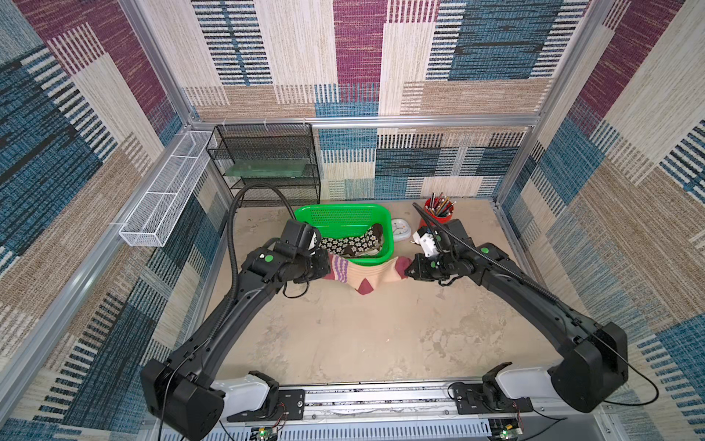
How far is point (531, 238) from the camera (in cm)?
105.5
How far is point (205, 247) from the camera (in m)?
1.048
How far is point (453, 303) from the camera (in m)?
0.933
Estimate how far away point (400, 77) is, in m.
0.861
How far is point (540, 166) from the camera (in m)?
0.998
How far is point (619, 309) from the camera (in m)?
0.707
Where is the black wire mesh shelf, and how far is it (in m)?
(265, 162), 1.085 m
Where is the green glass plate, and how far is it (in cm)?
(292, 168), 108.6 cm
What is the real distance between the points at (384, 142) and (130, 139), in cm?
76.9
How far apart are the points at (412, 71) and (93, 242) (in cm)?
92.8
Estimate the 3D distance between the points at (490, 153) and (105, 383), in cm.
135.0
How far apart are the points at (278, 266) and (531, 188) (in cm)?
98.9
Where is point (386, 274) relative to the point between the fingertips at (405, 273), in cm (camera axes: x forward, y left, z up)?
1.7, 5.3, -0.6
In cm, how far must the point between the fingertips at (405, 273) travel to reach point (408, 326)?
19.7
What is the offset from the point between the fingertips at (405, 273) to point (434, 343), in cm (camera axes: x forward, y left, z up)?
5.2, -10.0, -22.2
